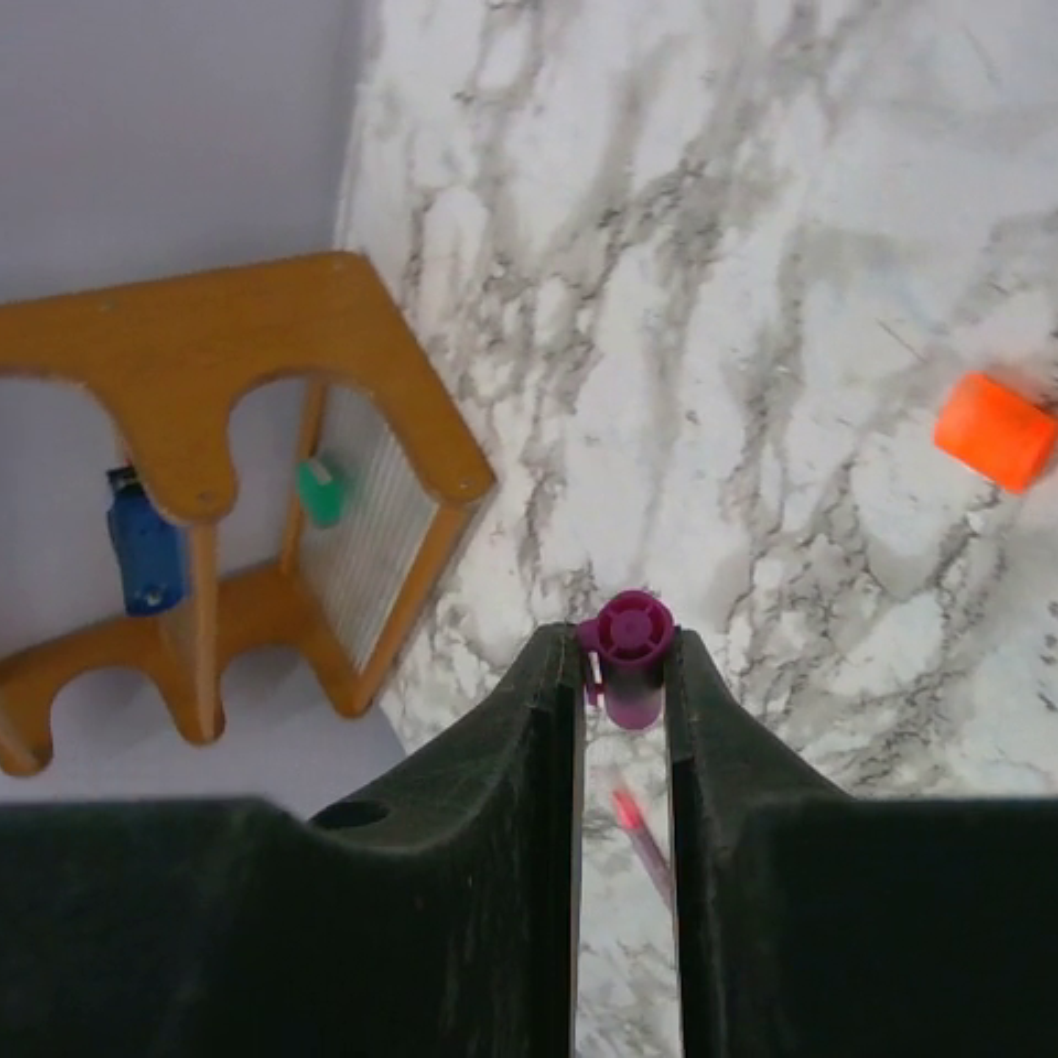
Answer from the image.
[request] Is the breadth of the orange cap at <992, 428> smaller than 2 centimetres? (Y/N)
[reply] N
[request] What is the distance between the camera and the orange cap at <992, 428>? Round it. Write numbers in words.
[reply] twenty-five centimetres
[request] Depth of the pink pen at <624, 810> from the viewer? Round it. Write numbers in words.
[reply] fifty-four centimetres
